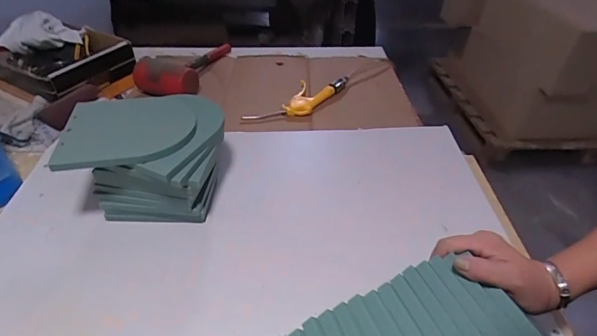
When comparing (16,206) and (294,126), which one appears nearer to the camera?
(16,206)

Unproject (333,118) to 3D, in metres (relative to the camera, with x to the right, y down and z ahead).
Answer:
(0.085, -0.120, 0.932)

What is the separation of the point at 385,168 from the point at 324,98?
0.251 m

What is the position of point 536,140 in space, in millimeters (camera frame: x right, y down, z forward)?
(1338, -154, 2154)

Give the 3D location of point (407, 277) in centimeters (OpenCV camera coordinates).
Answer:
(10.5, 10.5, 36.7)

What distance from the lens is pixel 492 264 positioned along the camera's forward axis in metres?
0.359

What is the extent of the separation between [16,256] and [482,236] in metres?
0.576

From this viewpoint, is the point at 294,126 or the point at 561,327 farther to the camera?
the point at 294,126

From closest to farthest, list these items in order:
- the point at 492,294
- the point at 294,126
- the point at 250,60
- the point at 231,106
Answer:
1. the point at 492,294
2. the point at 294,126
3. the point at 250,60
4. the point at 231,106

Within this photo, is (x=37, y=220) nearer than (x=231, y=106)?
Yes

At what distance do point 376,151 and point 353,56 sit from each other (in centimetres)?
54.5

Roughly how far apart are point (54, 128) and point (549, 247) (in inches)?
76.01

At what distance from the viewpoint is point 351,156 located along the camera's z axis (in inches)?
29.07

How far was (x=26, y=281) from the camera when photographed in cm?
48.8

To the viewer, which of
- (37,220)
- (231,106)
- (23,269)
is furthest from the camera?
(231,106)

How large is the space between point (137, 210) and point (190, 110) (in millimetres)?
169

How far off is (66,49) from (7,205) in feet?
1.581

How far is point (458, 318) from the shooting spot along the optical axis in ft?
1.121

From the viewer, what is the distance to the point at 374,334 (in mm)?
328

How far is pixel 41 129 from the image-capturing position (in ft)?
2.512

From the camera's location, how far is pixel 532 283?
1.162ft

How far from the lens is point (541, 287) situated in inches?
14.12

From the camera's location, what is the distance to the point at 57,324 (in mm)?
484
